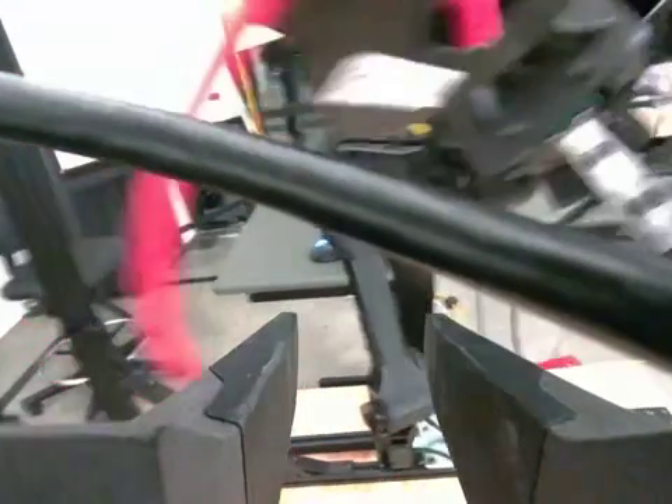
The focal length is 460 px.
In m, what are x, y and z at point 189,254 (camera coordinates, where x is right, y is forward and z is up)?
(-1.088, 3.326, -0.016)

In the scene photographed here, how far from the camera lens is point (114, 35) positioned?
237.3cm

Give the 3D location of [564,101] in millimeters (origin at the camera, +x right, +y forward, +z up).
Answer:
(78, 156, 51)

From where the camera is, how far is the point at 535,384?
7.0cm

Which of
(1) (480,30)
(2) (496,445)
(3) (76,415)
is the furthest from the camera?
(3) (76,415)

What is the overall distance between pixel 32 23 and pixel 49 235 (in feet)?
7.287

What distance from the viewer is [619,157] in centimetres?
16.5

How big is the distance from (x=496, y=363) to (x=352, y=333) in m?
2.162

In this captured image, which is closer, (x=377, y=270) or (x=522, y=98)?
(x=522, y=98)

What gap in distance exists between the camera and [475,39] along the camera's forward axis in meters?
0.142

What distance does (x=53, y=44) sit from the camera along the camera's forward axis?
7.076ft

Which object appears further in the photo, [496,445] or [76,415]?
[76,415]

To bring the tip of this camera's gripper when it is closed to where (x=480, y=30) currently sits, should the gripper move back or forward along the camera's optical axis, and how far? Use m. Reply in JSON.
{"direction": "forward", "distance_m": 0.030}

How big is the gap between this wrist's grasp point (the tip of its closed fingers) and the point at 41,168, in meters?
0.484

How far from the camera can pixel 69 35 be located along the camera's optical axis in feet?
7.222

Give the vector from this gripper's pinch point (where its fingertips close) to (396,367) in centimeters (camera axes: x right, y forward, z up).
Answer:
(7.0, 47.0, -12.9)

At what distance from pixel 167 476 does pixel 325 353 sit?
2126 millimetres

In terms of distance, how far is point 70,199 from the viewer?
2346mm

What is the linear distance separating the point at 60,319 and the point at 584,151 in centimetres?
54.4

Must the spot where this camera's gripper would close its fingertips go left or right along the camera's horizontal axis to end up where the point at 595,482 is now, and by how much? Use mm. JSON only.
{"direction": "right", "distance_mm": 22}

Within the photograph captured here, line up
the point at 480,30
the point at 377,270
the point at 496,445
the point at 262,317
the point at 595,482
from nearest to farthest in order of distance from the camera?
the point at 595,482 → the point at 496,445 → the point at 480,30 → the point at 377,270 → the point at 262,317

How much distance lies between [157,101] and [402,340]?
254.3cm

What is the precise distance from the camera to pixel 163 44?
8.493ft

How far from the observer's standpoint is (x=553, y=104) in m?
0.156

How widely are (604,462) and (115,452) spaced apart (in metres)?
0.049

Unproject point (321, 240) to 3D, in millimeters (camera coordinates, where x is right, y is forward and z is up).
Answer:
(-31, 955, 25)

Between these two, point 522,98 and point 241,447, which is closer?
point 241,447
